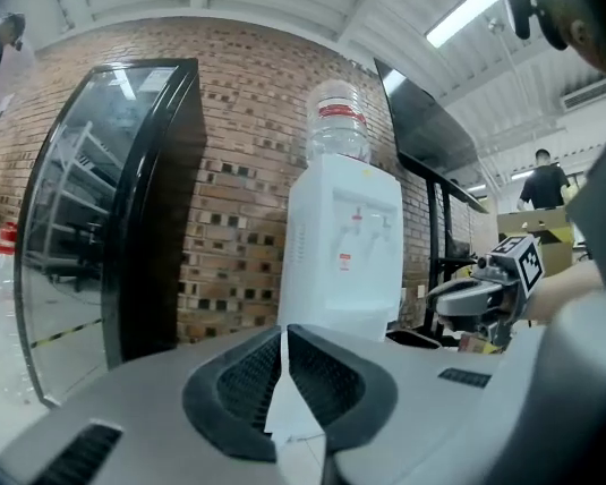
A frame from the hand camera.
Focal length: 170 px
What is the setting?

An indoor room with a brick wall

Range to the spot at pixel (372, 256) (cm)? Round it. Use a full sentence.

The distance between the camera and the spot at pixel (372, 256) comes out to 50 centimetres.

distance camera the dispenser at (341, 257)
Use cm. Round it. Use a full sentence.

Relative to the camera, the dispenser at (341, 257) sits at a depth of 45 centimetres.

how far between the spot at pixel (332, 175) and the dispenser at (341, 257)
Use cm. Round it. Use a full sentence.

Taking depth into account, the spot at pixel (332, 175) and the dispenser at (341, 257) are 22 centimetres apart.

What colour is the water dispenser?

White

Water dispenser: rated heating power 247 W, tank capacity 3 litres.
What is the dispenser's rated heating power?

247 W

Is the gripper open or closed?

Closed or nearly closed

